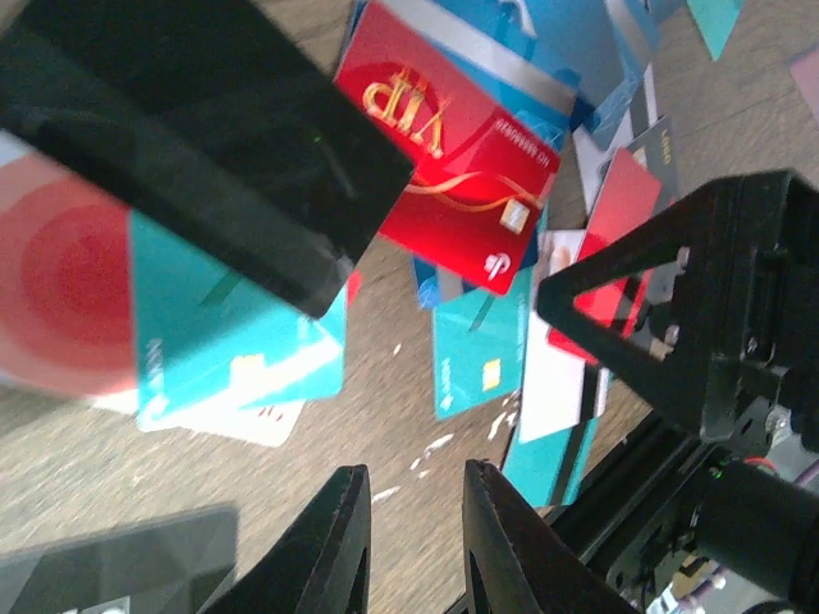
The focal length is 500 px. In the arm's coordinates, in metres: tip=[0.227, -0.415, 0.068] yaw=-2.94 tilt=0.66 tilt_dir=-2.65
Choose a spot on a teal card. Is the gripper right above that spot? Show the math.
Teal card: at (220, 344)
Where the gripper would land: (292, 394)
Error right in the picture ~ -0.018 m
Error up in the picture ~ 0.018 m
Picture right, in the arm's axes = (cos(yaw), sin(yaw)) = (cos(-2.94), sin(-2.94)) = (-0.980, -0.200)
Picture up, in the arm's axes = (-sin(yaw), cos(yaw)) = (0.200, -0.980)
Move = error right * picture right + error up * picture up = -0.018 * (-0.980, -0.200) + 0.018 * (0.200, -0.980) = (0.021, -0.014) m
Goal = tip + move = (0.227, -0.415) + (0.021, -0.014) = (0.248, -0.429) m
Length of the move = sqrt(0.021**2 + (-0.014)**2) = 0.025 m
Lined up (within 0.02 m)? 0.025 >= 0.02, so no
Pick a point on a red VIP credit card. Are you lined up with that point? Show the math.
Red VIP credit card: at (467, 210)
Where the gripper would land: (292, 394)
Error right in the picture ~ 0.062 m
Error up in the picture ~ 0.048 m
Picture right, in the arm's axes = (cos(yaw), sin(yaw)) = (cos(-2.94), sin(-2.94)) = (-0.980, -0.200)
Picture up, in the arm's axes = (-sin(yaw), cos(yaw)) = (0.200, -0.980)
Move = error right * picture right + error up * picture up = 0.062 * (-0.980, -0.200) + 0.048 * (0.200, -0.980) = (-0.051, -0.059) m
Goal = tip + move = (0.227, -0.415) + (-0.051, -0.059) = (0.176, -0.474) m
Length of the move = sqrt((-0.051)**2 + (-0.059)**2) = 0.078 m
Lined up (within 0.02 m)? 0.078 >= 0.02, so no
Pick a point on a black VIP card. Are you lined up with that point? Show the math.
Black VIP card: at (181, 102)
Where the gripper would land: (292, 394)
Error right in the picture ~ -0.020 m
Error up in the picture ~ 0.075 m
Picture right, in the arm's axes = (cos(yaw), sin(yaw)) = (cos(-2.94), sin(-2.94)) = (-0.980, -0.200)
Picture up, in the arm's axes = (-sin(yaw), cos(yaw)) = (0.200, -0.980)
Move = error right * picture right + error up * picture up = -0.020 * (-0.980, -0.200) + 0.075 * (0.200, -0.980) = (0.035, -0.069) m
Goal = tip + move = (0.227, -0.415) + (0.035, -0.069) = (0.262, -0.484) m
Length of the move = sqrt(0.035**2 + (-0.069)**2) = 0.077 m
Lined up (within 0.02 m)? 0.077 >= 0.02, so no
